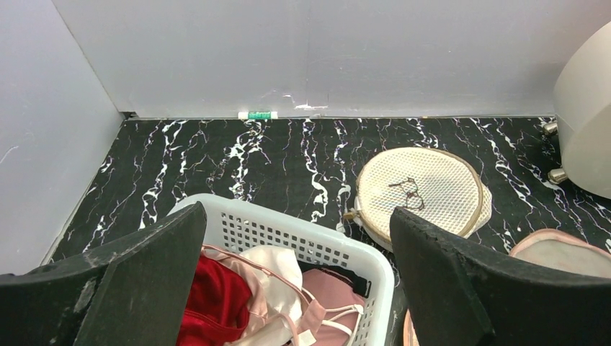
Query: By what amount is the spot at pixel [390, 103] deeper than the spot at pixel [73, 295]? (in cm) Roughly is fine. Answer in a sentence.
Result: The difference in camera distance, the spot at pixel [390, 103] minus the spot at pixel [73, 295], is 57 centimetres.
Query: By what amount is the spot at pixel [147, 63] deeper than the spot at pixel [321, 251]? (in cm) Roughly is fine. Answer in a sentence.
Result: The difference in camera distance, the spot at pixel [147, 63] minus the spot at pixel [321, 251], is 22 centimetres.
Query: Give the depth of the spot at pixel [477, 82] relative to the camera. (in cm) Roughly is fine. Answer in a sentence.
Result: In camera coordinates, the spot at pixel [477, 82] has a depth of 60 centimetres.
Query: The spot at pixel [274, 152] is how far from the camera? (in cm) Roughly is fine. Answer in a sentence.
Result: The camera sees the spot at pixel [274, 152] at a depth of 57 centimetres.
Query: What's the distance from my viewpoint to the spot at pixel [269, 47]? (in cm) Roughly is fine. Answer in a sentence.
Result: The range from the camera to the spot at pixel [269, 47] is 55 centimetres.
